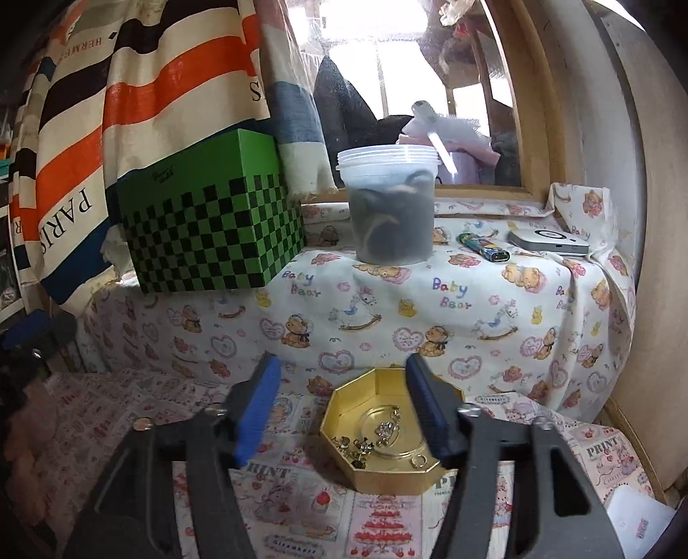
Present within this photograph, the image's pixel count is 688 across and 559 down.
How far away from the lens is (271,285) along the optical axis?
237mm

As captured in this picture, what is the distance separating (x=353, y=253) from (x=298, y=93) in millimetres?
179

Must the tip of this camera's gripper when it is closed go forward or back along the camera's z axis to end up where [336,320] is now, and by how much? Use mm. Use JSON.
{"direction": "forward", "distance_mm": 113}

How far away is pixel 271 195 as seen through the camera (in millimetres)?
225

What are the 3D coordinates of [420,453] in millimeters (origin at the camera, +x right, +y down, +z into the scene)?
(67, 143, 192)

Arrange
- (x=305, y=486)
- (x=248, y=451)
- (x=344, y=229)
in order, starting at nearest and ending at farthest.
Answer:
(x=248, y=451) < (x=305, y=486) < (x=344, y=229)

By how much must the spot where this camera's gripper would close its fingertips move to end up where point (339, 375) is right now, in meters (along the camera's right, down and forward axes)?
(-0.007, 0.053, 0.137)

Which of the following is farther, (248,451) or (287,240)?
(287,240)

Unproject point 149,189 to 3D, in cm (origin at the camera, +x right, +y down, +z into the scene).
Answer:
(-18.6, -9.6, 18.8)

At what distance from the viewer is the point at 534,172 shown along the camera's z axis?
28.8 cm

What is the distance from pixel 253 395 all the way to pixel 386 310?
16.5 centimetres

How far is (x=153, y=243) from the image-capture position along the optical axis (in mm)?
212

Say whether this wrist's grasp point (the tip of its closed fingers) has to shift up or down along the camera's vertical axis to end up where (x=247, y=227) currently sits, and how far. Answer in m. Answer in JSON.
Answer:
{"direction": "up", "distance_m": 0.085}

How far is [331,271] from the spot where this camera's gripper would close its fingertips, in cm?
11.4

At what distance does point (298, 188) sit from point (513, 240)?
0.802 feet

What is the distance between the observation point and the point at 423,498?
0.151 metres

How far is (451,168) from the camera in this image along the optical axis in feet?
1.153

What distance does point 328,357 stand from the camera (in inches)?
10.19

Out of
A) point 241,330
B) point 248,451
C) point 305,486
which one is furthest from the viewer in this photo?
point 241,330

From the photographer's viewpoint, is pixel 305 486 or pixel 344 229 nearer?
pixel 305 486

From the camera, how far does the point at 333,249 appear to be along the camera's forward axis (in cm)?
30.2

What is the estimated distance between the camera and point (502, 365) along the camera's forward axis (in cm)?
23.4

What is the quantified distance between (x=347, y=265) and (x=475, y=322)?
126 millimetres

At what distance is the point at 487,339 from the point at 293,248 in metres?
0.221

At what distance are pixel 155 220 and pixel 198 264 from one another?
2.62 inches

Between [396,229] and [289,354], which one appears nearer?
[396,229]

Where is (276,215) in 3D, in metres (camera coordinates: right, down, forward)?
(-0.064, -0.071, 0.237)
